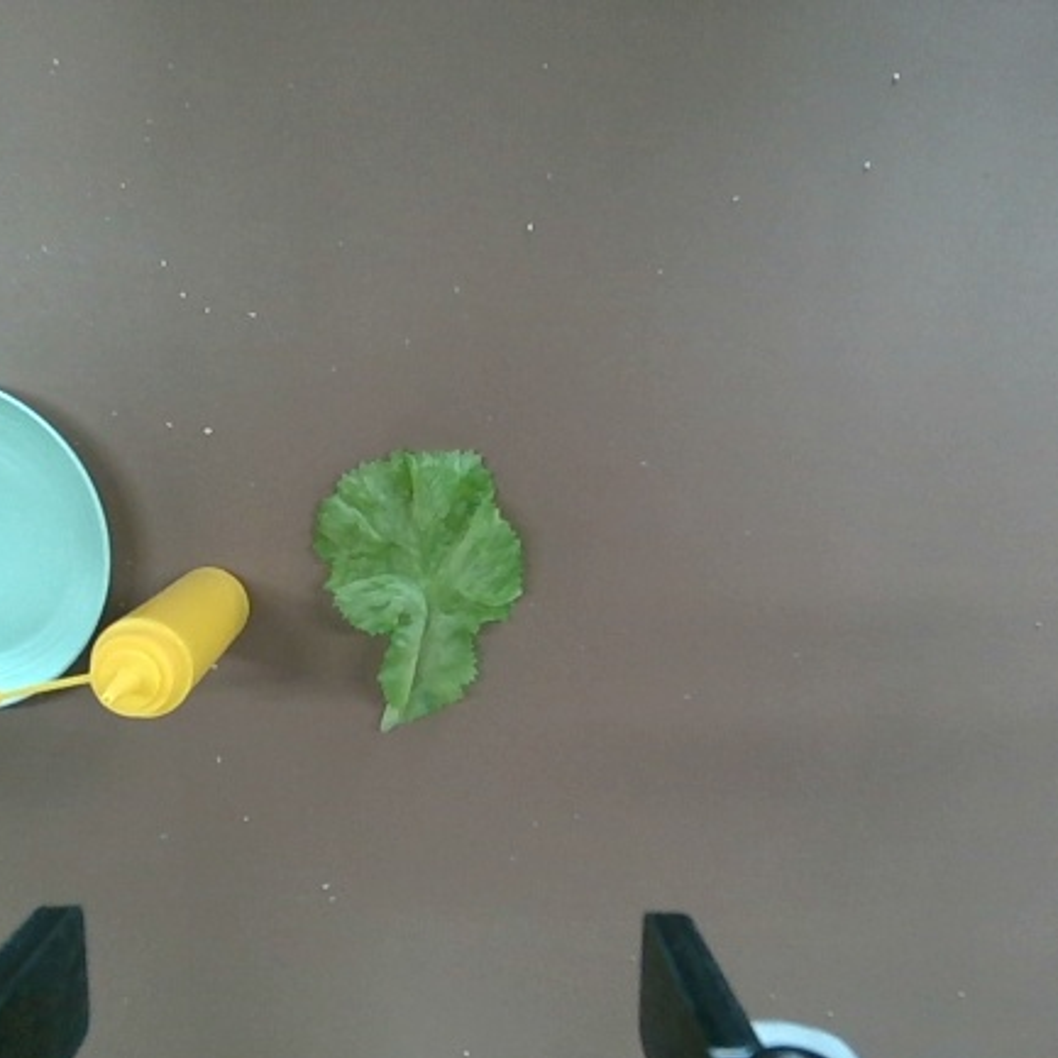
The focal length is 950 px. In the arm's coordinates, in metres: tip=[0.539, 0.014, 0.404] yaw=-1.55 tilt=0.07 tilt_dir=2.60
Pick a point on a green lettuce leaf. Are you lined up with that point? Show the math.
Green lettuce leaf: at (416, 543)
Going straight down, the gripper lands at: (435, 577)
Offset right in the picture ≈ -0.011 m
Offset up in the picture ≈ 0.019 m
Picture right, in the arm's axes = (cos(yaw), sin(yaw)) = (cos(-1.55), sin(-1.55)) = (0.021, -1.000)
Picture up, in the arm's axes = (-sin(yaw), cos(yaw)) = (1.000, 0.021)
Move = offset right · picture right + offset up · picture up = -0.011 · (0.021, -1.000) + 0.019 · (1.000, 0.021) = (0.019, 0.011) m
Target = tip + move = (0.539, 0.014) + (0.019, 0.011) = (0.558, 0.025) m
Length of the move = √(0.019² + 0.011²) = 0.022 m
Lined up (within 0.02 m)? 0.022 ≥ 0.02, so no
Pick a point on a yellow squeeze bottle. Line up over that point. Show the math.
Yellow squeeze bottle: at (150, 658)
Going straight down, the gripper lands at: (435, 577)
Offset right in the picture ≈ -0.123 m
Offset up in the picture ≈ -0.013 m
Picture right, in the arm's axes = (cos(yaw), sin(yaw)) = (cos(-1.55), sin(-1.55)) = (0.021, -1.000)
Picture up, in the arm's axes = (-sin(yaw), cos(yaw)) = (1.000, 0.021)
Move = offset right · picture right + offset up · picture up = -0.123 · (0.021, -1.000) + (-0.013) · (1.000, 0.021) = (-0.016, 0.123) m
Target = tip + move = (0.539, 0.014) + (-0.016, 0.123) = (0.523, 0.137) m
Length of the move = √((-0.016)² + 0.123²) = 0.124 m
Lined up before the move (within 0.02 m)? 0.124 ≥ 0.02, so no
